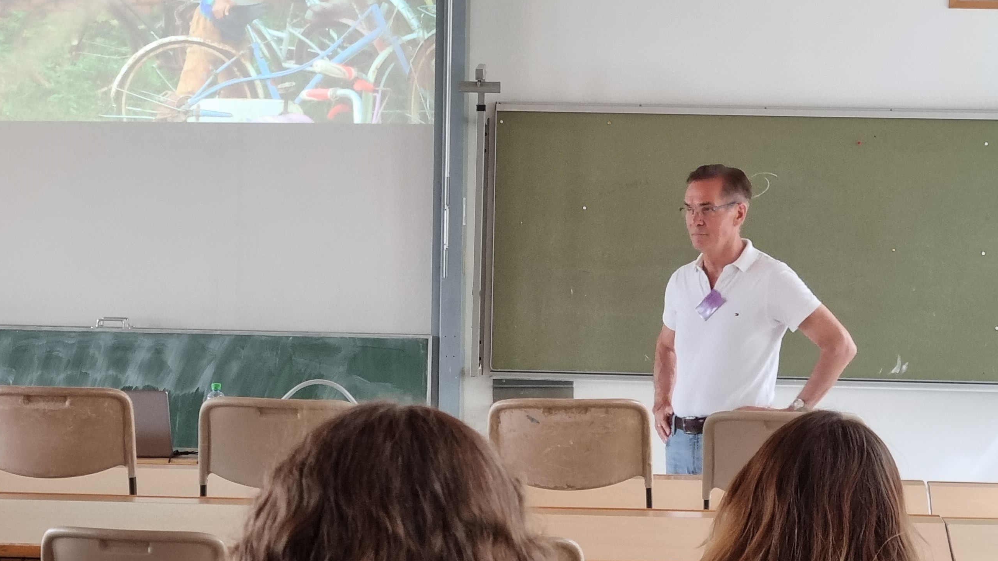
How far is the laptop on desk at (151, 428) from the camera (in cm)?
525.4
